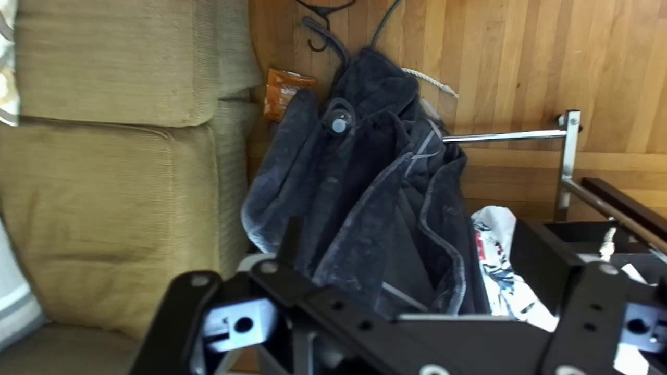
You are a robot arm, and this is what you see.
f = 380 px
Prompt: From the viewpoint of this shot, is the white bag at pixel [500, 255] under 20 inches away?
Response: No.

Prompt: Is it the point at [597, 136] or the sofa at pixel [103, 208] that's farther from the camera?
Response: The point at [597, 136].

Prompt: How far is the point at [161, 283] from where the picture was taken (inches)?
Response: 32.7 inches.

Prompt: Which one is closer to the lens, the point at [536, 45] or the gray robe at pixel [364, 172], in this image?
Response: The gray robe at pixel [364, 172].

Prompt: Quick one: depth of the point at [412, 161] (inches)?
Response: 36.6 inches.

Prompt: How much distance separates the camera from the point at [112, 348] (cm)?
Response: 88.2 centimetres.

